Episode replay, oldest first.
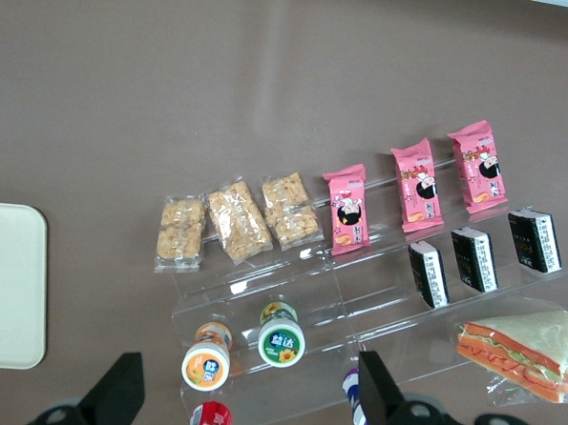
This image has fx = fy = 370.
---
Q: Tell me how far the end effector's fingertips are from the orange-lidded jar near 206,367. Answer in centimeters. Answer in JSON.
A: {"result_cm": 30.3}
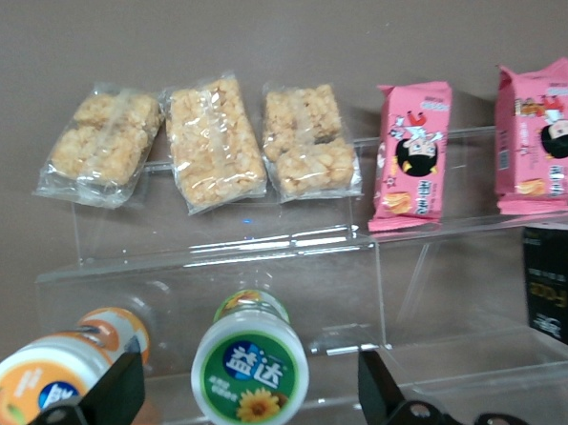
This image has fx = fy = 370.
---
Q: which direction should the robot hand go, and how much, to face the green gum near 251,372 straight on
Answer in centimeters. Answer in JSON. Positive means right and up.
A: {"right_cm": -0.2, "up_cm": -1.4}
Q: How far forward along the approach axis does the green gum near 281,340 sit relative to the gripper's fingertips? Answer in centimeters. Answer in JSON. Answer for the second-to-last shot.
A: {"result_cm": 26.4}
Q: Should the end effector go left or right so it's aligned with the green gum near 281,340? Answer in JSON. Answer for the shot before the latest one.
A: {"result": "right"}
